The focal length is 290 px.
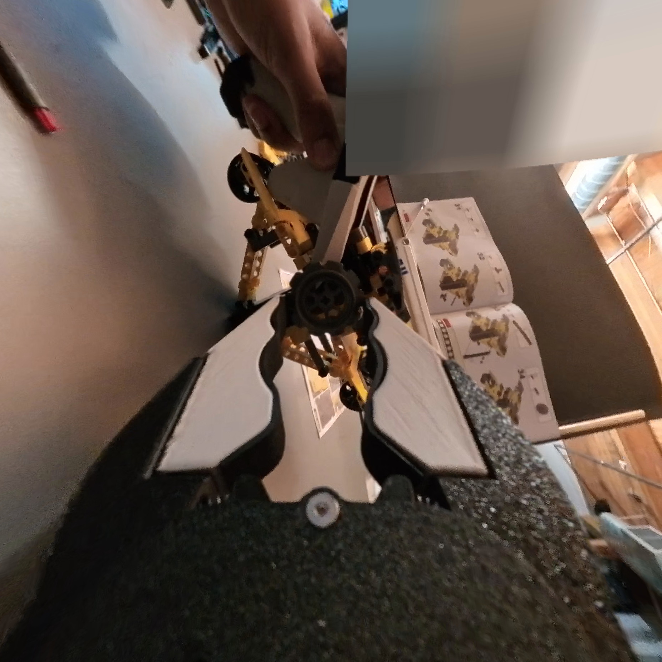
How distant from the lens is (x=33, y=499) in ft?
0.313

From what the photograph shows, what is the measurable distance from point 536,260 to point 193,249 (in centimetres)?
46.2

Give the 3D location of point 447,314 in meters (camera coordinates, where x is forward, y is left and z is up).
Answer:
(0.401, -0.163, 0.025)

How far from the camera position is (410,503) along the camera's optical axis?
54 mm

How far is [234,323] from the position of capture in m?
0.219

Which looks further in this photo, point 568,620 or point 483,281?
point 483,281

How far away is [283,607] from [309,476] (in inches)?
9.84

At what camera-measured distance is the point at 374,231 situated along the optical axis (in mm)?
484

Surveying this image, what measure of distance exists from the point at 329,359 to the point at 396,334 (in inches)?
4.86

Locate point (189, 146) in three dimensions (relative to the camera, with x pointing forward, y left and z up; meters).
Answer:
(0.219, 0.110, 0.144)

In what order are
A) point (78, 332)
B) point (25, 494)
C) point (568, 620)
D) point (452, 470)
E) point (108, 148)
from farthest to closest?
point (108, 148), point (78, 332), point (25, 494), point (452, 470), point (568, 620)

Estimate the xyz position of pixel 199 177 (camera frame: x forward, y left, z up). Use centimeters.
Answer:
(22.2, 10.3, 12.0)

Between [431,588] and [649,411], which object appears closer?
[431,588]

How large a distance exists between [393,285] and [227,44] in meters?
0.189

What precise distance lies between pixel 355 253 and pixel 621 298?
0.461m

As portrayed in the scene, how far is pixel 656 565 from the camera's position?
3.254 m

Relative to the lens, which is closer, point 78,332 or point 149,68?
point 78,332

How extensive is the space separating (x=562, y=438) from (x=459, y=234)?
30.5cm

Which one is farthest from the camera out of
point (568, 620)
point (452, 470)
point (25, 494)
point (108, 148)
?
point (108, 148)

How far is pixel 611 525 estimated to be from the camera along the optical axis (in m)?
4.153

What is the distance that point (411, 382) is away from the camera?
8.5 cm

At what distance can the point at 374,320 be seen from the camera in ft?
0.384

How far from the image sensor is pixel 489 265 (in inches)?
16.26
